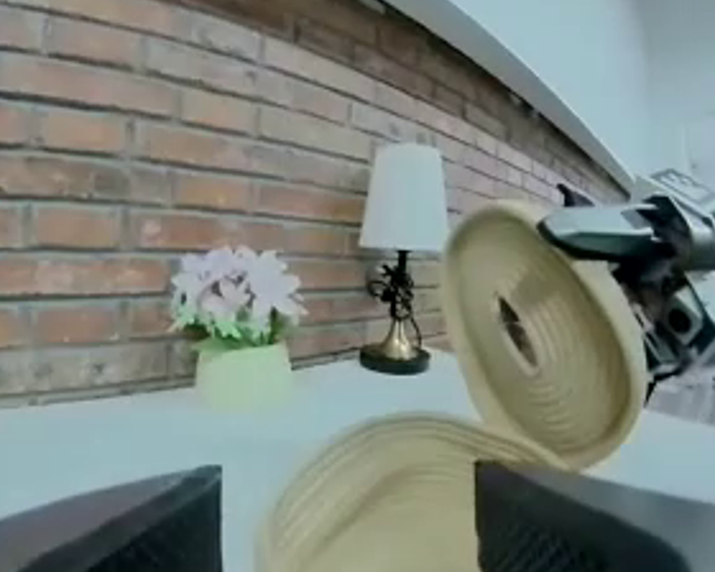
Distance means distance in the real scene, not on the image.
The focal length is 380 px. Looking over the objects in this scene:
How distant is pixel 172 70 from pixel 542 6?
1035 mm

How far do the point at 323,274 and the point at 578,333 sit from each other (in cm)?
47.4

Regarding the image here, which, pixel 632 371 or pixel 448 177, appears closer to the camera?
pixel 632 371

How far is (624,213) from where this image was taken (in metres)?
0.235

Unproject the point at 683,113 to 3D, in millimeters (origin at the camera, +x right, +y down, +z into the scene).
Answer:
(2070, -1078, 1918)

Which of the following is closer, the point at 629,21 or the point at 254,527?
the point at 254,527

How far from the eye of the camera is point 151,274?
0.475 metres

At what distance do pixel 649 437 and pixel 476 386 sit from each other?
320mm

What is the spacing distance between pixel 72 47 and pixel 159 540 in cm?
55.3

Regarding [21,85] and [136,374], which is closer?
[21,85]

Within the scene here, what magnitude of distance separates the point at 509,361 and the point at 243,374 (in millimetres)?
311

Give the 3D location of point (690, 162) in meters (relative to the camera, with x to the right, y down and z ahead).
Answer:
(2.139, -0.780, 1.982)

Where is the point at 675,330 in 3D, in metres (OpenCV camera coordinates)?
(0.225, 0.032, 0.231)

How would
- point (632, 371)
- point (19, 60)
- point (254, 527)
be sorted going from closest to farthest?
1. point (632, 371)
2. point (254, 527)
3. point (19, 60)

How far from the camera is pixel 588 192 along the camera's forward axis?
5.483 feet

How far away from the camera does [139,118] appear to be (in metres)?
0.435

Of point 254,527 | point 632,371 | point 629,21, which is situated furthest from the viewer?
point 629,21

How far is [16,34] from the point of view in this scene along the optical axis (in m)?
0.312

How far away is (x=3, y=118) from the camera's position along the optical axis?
325mm

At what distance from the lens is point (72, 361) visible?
0.414m

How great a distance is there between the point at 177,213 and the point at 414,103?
559 millimetres

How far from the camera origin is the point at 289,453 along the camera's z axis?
1.234ft

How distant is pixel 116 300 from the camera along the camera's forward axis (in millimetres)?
446
